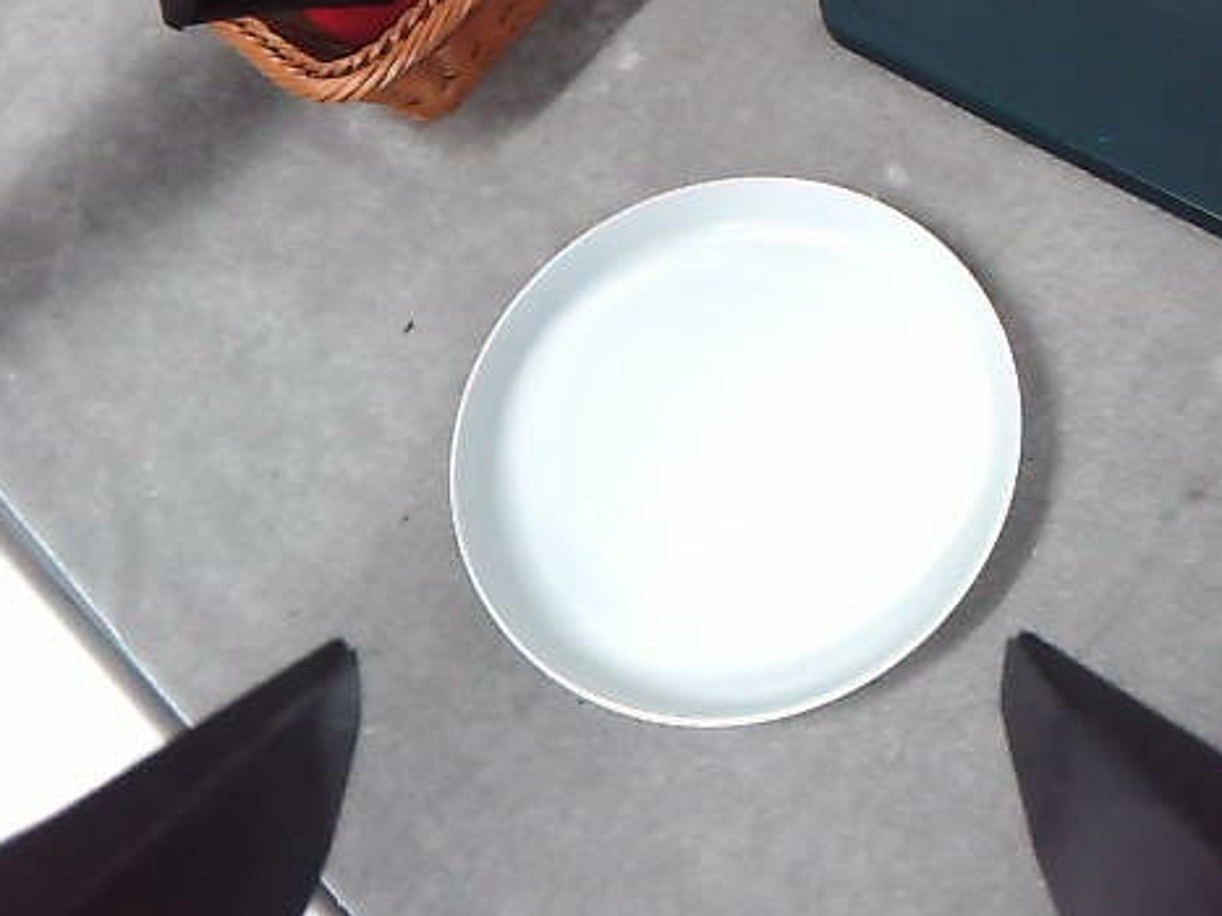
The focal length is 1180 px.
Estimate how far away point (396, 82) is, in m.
0.45
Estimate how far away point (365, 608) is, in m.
0.41
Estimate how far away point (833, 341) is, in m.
0.39
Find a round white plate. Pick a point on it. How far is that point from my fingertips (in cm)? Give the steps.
Where the fingertips would meet: at (689, 674), depth ≈ 12.3 cm
Round white plate: at (739, 448), depth ≈ 38.5 cm
Forward = object depth - fingertip depth = 38.5 - 12.3 = 26.2 cm
Right of the fingertips ≈ 1.8 cm
Down from the fingertips ≈ -1.1 cm
Total distance = √(forward² + right² + down²) = √(26.2² + 1.8² + (-1.1)²) = 26.3 cm
